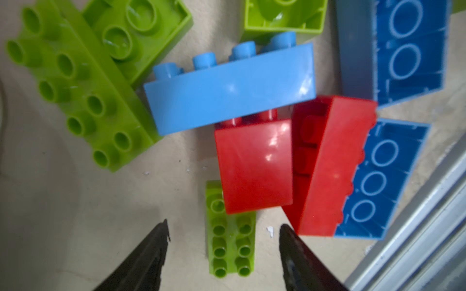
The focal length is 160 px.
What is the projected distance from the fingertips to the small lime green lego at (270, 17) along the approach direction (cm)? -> 2.9 cm
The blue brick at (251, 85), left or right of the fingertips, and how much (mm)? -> right 11 mm
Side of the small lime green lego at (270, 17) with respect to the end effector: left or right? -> right
